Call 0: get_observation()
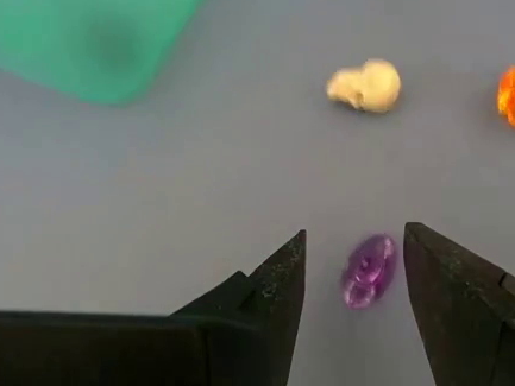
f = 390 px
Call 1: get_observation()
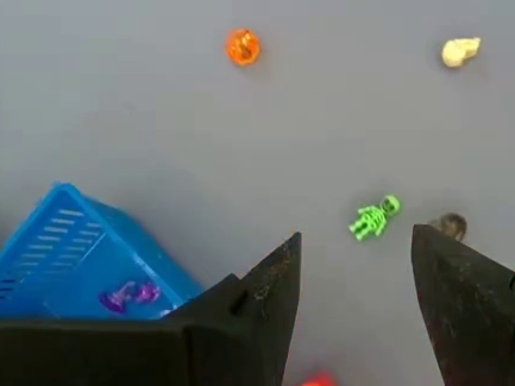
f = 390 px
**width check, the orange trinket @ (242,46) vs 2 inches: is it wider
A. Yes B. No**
B

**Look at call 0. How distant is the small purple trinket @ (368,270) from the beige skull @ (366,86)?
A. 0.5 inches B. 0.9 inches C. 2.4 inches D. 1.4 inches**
C

